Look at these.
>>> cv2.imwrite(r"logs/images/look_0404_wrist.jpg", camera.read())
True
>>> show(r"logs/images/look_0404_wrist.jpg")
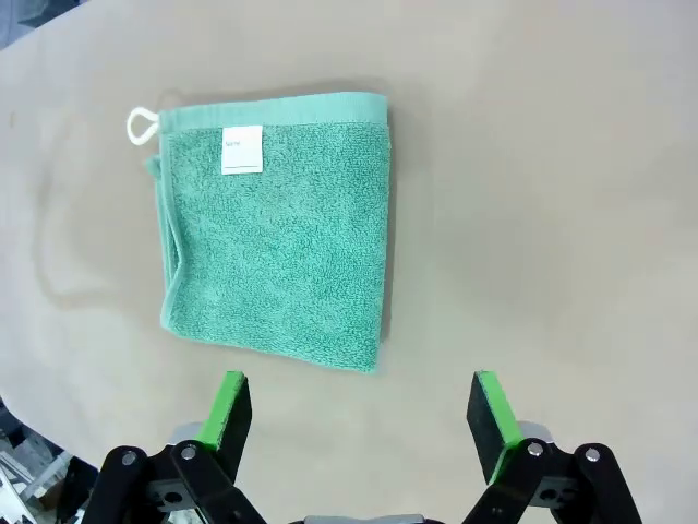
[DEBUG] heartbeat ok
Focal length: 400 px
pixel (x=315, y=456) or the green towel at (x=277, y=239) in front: the green towel at (x=277, y=239)
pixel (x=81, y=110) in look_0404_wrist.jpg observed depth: 28.9 centimeters
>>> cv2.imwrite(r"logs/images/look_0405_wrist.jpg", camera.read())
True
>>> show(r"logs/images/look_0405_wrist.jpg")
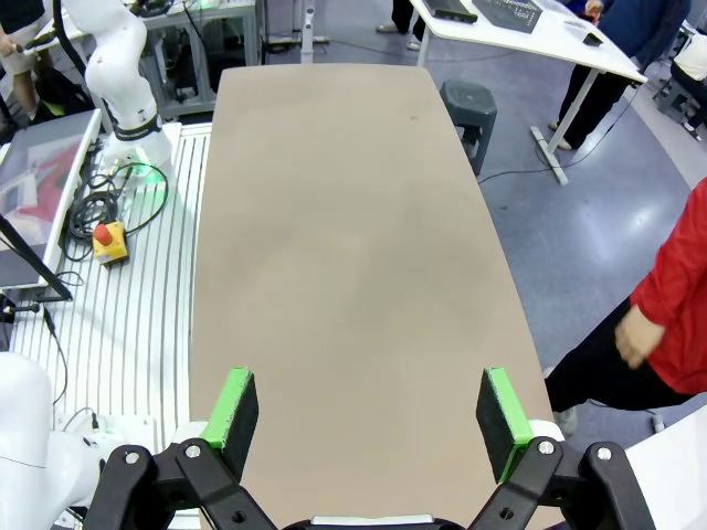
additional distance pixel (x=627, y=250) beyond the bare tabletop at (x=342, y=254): 126.9 centimeters
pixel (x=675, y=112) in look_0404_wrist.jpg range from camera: 18.8 centimeters
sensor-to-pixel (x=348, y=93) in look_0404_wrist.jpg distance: 22.4 centimeters
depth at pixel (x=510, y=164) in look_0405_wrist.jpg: 221.5 centimeters
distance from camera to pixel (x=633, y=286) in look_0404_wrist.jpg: 23.2 centimeters
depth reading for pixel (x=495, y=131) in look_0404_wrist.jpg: 22.7 centimeters
